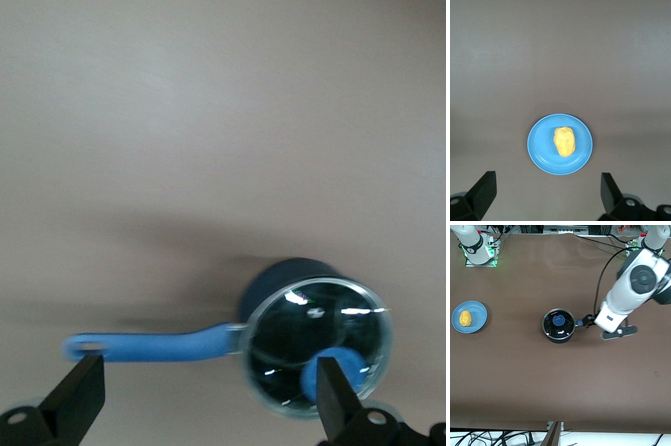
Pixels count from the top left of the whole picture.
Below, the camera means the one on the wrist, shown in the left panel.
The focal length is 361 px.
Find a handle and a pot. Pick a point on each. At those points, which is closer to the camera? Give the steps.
Handle: at (148, 345), depth ≈ 35.5 cm
Pot: at (280, 278), depth ≈ 41.0 cm
Compare the depths: 35.5 < 41.0
Answer: handle
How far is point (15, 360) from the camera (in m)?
0.441
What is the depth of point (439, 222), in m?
0.475
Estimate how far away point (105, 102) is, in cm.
39.8
